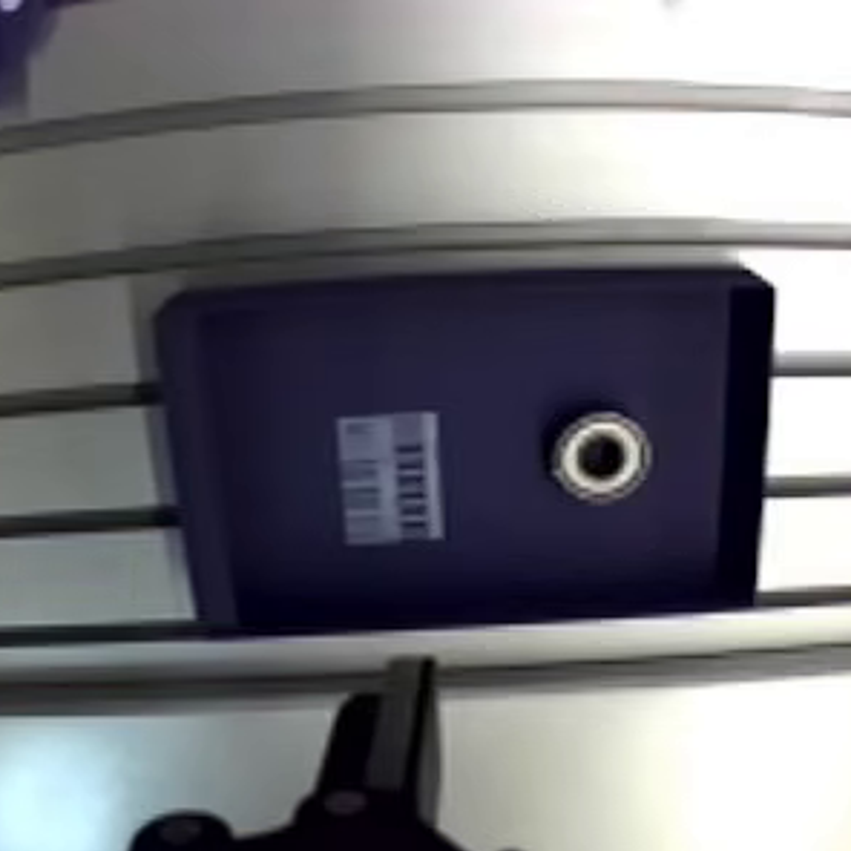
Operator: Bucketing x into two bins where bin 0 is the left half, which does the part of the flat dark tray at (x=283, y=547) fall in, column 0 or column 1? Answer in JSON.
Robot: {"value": "column 0"}
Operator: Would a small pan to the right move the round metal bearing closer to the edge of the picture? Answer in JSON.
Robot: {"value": "no"}
